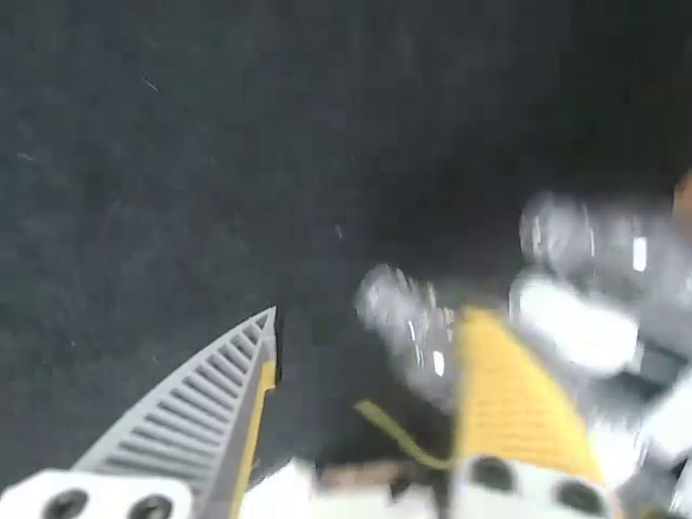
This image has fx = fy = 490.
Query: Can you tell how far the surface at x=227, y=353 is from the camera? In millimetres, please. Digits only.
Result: 110
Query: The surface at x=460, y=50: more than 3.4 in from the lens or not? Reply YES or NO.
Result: YES
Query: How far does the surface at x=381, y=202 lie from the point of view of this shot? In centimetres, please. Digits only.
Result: 17.0
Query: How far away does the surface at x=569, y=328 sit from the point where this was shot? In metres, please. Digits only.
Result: 0.174
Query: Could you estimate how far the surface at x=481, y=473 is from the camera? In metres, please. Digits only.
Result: 0.077
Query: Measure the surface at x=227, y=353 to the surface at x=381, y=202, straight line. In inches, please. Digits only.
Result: 3.3
